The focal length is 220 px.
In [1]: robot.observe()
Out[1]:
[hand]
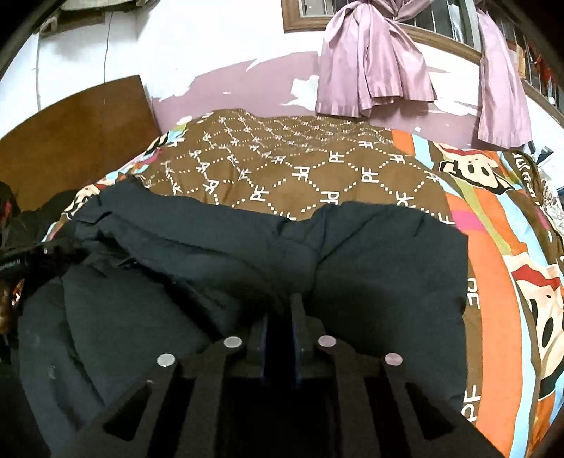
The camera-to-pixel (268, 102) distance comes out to 80.5 cm.
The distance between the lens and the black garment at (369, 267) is 13.3 cm.
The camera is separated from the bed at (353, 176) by 28.7 cm.
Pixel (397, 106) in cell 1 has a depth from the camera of 63.8 cm.
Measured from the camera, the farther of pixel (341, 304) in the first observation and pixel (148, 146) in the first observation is pixel (148, 146) in the first observation.
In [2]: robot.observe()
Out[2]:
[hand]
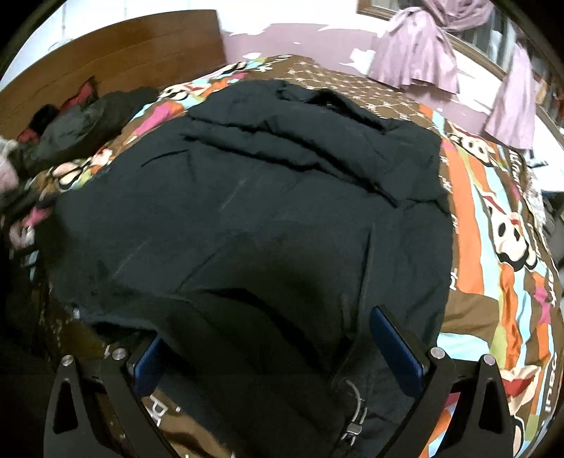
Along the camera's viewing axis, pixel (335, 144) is 24.8 cm out.
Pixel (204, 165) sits 27.3 cm from the camera.
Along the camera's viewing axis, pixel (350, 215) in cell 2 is 23.7 cm out.
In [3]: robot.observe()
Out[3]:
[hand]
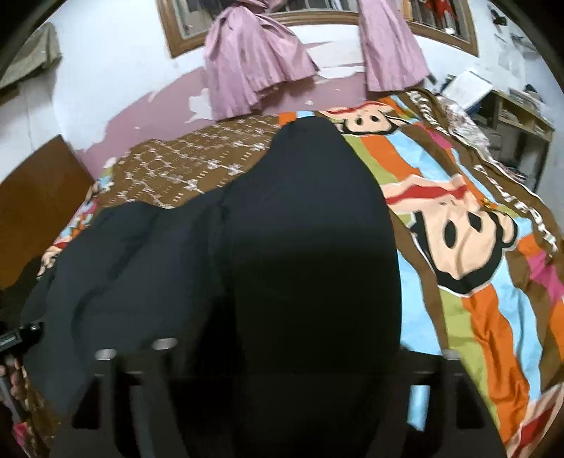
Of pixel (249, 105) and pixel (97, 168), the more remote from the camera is pixel (97, 168).
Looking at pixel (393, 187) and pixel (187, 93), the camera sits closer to pixel (393, 187).
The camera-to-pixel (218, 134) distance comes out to 72.1 cm.
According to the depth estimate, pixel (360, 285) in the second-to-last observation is 19.1 cm from the camera.
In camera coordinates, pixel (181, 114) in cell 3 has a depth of 82.1 cm.
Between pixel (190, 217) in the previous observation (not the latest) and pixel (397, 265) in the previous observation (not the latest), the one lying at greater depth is pixel (190, 217) in the previous observation (not the latest).
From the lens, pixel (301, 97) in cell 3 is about 81.3 cm away.
